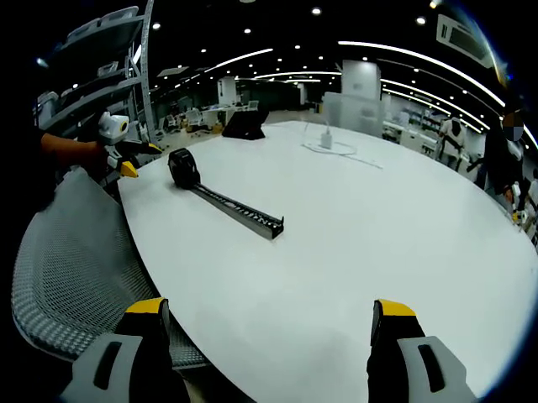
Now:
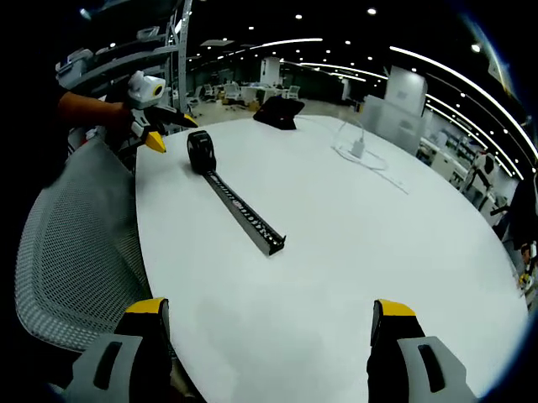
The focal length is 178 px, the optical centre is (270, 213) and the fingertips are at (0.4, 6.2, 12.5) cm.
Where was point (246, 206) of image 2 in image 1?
[239, 204]
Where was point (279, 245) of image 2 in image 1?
[279, 228]
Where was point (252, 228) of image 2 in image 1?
[249, 220]
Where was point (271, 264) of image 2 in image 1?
[274, 247]
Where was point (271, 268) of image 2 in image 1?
[274, 251]
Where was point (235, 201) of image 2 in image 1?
[227, 203]
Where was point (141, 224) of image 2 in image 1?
[139, 241]
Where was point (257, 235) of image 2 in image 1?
[256, 224]
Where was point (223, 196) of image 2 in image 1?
[214, 202]
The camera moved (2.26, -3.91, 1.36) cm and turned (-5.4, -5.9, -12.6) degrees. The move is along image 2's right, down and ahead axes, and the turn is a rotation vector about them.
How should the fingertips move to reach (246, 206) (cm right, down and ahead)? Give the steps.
Match in image 1: (239, 204)
Lens distortion: small
Without the rotation = (239, 204) rotated by (5.4, 5.9, 12.6) degrees = (262, 183)
Shift in y = 183 - 206 = -23 px
Pixels from centre = 183 - 213 = -30 px
Depth = (focal length · move down - pixels from centre · move ahead) / shift = (178 · (-3.91) - (-30) · 1.36) / (-23) = (-695.98 - (-40.8)) / (-23) = -655.18 / (-23) = 28.5 cm
Right of the camera = (x - centre x) · depth / focal length = (246 - 270) · 28.5 / 178 = -3.8 cm
Down from the camera = (y - centre y) · depth / focal length = (206 - 213) · 28.5 / 178 = -1.1 cm
From the fingertips = (right, down, depth) - fingertips = (-3.8, -1.1, 28.5) - (0.4, 6.2, 12.5) = (-4.2, -7.3, 16.0) cm
Is that point where the fingertips would close? no
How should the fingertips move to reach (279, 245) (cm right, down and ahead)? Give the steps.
Match in image 1: (279, 228)
Lens distortion: small
Without the rotation = (279, 228) rotated by (5.4, 5.9, 12.6) degrees = (296, 215)
Shift in y = 215 - 245 = -30 px
Pixels from centre = 215 - 213 = 2 px
Depth = (focal length · move down - pixels from centre · move ahead) / shift = (178 · (-3.91) - 2 · 1.36) / (-30) = (-695.98 - 2.72) / (-30) = -698.7 / (-30) = 23.3 cm
Right of the camera = (x - centre x) · depth / focal length = (279 - 270) · 23.3 / 178 = 1.2 cm
Down from the camera = (y - centre y) · depth / focal length = (245 - 213) · 23.3 / 178 = 4.2 cm
From the fingertips = (right, down, depth) - fingertips = (1.2, 4.2, 23.3) - (0.4, 6.2, 12.5) = (0.8, -2.0, 10.8) cm
Is that point where the fingertips would close? no
